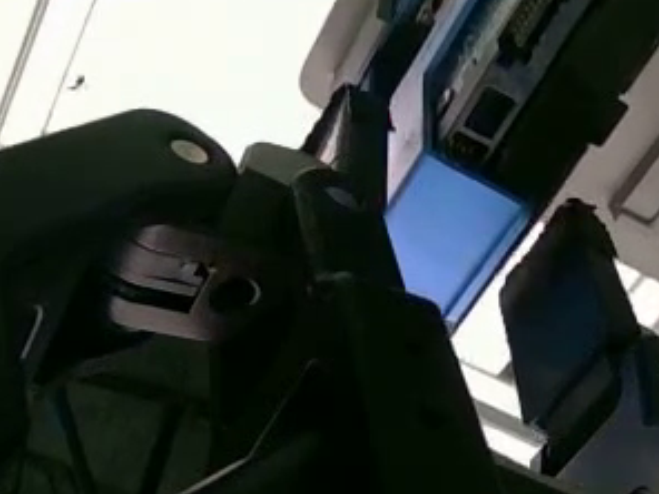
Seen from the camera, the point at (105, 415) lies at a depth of 139 cm.
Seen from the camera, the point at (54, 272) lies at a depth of 9 cm.
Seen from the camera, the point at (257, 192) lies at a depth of 11 cm.
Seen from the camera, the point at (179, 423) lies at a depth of 139 cm.
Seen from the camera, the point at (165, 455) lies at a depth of 140 cm.
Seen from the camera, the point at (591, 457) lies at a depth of 11 cm.
